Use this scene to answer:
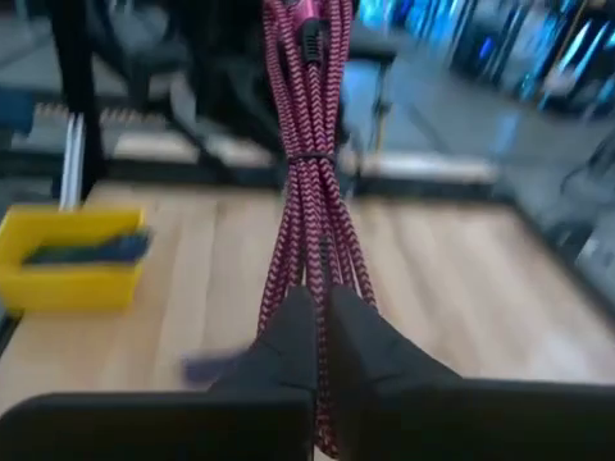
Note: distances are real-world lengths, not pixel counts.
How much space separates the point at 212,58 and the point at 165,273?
1.011ft

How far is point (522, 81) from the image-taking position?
4499 millimetres

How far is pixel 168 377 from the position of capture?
399 millimetres

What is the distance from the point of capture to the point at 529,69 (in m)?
4.51

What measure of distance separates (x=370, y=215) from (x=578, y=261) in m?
0.32

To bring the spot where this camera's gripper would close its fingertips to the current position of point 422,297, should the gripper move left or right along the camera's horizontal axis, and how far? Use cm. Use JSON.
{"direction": "right", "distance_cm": 14.7}

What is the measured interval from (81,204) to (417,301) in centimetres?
49.8

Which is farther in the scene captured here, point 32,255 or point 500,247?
point 500,247

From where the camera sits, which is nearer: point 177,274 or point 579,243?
point 177,274

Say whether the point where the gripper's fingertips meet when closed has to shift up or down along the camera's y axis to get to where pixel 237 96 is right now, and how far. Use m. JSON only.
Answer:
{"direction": "up", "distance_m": 0.115}

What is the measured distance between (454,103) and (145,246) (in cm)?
418.9

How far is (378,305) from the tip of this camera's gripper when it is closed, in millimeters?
434

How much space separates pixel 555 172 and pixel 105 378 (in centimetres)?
341.5

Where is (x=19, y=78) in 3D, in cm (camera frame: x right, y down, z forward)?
(-222.8, -117.7, 303.5)

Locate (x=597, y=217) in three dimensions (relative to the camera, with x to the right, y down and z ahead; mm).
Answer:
(1757, -80, 2653)

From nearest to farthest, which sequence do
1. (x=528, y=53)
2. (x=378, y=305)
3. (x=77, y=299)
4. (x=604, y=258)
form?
(x=77, y=299) → (x=378, y=305) → (x=604, y=258) → (x=528, y=53)

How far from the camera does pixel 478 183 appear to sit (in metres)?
0.81

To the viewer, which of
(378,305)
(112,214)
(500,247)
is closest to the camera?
(112,214)

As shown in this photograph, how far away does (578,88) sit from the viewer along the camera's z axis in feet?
13.75

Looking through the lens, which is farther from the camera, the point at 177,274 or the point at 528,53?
the point at 528,53

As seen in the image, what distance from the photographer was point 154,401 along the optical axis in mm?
33

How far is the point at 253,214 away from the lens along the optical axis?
645mm

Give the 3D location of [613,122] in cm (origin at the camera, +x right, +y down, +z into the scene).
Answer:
(294.3, -104.5, 423.7)

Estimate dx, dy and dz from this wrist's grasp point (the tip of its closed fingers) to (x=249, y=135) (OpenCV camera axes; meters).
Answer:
(-0.046, -0.091, 0.201)

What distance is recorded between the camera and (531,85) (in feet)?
14.44

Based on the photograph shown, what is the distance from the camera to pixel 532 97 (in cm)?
440.6

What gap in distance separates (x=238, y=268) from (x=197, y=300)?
77 millimetres
